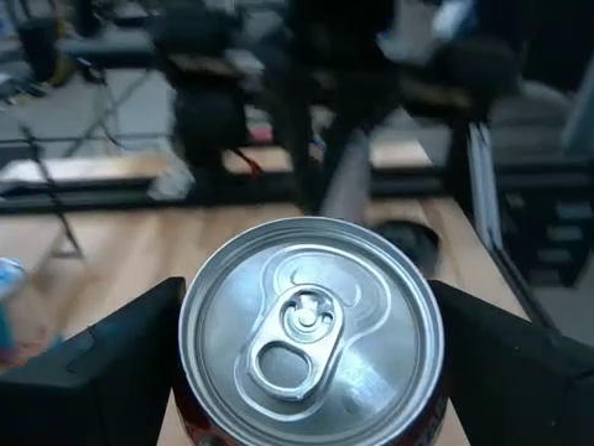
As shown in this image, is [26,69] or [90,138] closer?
[90,138]

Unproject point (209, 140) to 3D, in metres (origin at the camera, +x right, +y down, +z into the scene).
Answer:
(-0.118, -0.110, 0.531)

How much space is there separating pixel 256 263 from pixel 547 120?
314.0 centimetres

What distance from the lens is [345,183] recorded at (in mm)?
224

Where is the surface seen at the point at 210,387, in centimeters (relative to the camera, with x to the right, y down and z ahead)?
(-1.7, 3.2, 7.6)

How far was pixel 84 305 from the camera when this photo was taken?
0.44m

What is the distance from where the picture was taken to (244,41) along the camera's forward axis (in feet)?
0.69

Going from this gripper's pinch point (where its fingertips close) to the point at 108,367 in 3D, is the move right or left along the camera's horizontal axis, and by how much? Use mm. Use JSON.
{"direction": "left", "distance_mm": 32}

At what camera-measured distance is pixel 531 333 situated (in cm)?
7.6

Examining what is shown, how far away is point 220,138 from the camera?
1.756 ft

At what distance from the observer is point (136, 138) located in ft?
9.33

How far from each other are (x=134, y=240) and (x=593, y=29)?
3.11 m

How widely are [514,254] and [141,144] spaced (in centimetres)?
264.3

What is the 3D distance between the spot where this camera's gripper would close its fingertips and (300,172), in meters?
0.11

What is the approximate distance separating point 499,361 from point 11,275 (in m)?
0.33

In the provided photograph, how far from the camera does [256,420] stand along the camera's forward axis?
72mm

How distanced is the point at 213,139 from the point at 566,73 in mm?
3162

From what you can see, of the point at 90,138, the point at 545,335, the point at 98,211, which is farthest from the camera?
the point at 90,138

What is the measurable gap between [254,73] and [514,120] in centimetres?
294.6

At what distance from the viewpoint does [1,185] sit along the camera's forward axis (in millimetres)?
619

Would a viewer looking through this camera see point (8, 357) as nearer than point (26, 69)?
Yes

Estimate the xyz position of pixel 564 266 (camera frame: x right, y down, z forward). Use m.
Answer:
(0.417, 0.069, 0.652)

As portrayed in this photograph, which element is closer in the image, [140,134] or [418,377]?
[418,377]

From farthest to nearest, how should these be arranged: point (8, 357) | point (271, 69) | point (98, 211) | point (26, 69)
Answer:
point (26, 69)
point (98, 211)
point (8, 357)
point (271, 69)

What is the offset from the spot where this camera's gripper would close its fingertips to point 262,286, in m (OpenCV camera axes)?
(-0.010, -0.006, -0.021)

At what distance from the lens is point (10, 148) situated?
2.75 meters

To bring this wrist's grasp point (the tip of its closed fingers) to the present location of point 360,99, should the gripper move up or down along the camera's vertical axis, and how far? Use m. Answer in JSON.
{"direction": "up", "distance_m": 0.081}
